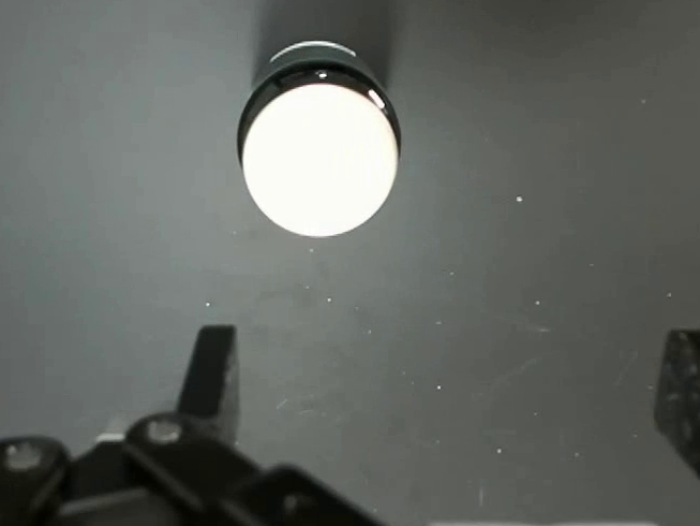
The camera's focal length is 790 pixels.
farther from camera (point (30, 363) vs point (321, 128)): Point (30, 363)
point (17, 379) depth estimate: 43.5 cm
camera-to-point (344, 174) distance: 28.2 cm
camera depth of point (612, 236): 42.3 cm
